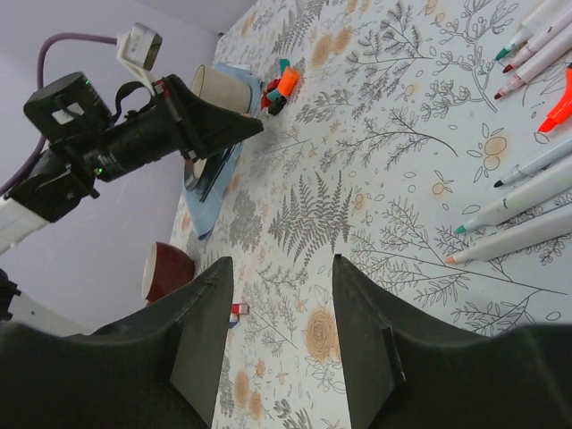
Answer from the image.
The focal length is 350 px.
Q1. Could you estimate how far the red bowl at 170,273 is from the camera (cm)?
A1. Approximately 64.5 centimetres

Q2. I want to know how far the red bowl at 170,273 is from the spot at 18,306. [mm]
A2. Approximately 230 millimetres

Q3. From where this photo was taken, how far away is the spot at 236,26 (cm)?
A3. Approximately 78.2 centimetres

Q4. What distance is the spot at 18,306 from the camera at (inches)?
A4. Approximately 20.9 inches

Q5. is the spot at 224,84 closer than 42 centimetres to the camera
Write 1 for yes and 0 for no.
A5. 0

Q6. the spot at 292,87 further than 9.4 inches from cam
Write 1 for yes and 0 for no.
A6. 1

